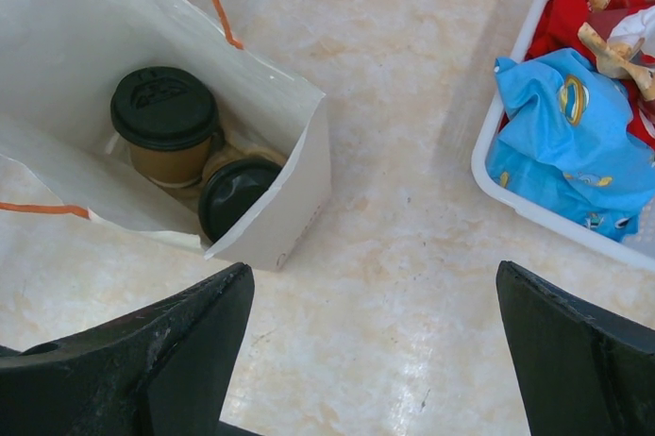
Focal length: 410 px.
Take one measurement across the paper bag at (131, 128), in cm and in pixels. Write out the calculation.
Physical size ≈ 12.8 cm
Edges: (79, 205), (208, 17)
Size in pixels = √((208 − 79)² + (205 − 17)²) = 228 px
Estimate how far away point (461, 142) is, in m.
0.522
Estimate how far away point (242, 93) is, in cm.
35.5
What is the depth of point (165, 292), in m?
0.451
